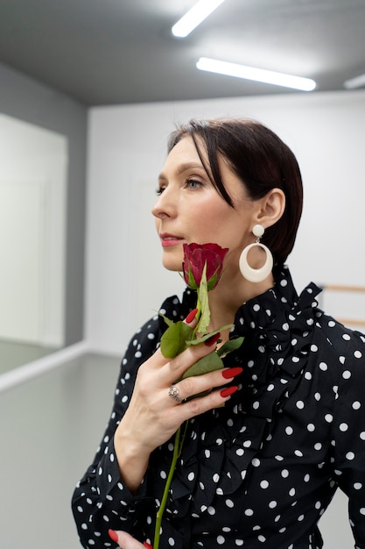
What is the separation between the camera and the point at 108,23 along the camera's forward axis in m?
3.25

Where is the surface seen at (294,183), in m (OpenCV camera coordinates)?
(0.19, -0.16, 0.86)

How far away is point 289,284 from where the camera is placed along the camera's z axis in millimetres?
860

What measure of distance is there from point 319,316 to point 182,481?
0.35 meters

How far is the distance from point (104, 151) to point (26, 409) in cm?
307

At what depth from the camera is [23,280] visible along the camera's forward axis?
574 cm

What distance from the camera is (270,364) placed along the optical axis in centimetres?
79

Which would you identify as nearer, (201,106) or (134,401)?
(134,401)

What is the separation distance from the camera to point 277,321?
809mm

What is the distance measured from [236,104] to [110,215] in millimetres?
1859

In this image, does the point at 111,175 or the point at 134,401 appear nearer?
the point at 134,401

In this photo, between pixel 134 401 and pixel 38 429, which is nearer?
pixel 134 401

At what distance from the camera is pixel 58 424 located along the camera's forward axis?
12.0 feet

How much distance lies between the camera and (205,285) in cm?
57

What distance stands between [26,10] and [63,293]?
307 centimetres

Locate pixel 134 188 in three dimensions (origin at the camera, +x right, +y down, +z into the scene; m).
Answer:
(-0.54, -0.97, 5.54)

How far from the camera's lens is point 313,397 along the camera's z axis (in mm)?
760

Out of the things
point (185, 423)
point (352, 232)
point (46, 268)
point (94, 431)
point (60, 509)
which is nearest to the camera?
point (185, 423)

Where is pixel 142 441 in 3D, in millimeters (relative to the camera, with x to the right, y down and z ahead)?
(-58, 241, 711)

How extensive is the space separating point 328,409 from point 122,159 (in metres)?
5.14

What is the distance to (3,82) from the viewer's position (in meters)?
4.28

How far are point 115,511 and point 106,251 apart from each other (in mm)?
5071

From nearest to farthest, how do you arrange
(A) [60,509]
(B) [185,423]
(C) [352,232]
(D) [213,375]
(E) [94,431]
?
1. (D) [213,375]
2. (B) [185,423]
3. (A) [60,509]
4. (E) [94,431]
5. (C) [352,232]
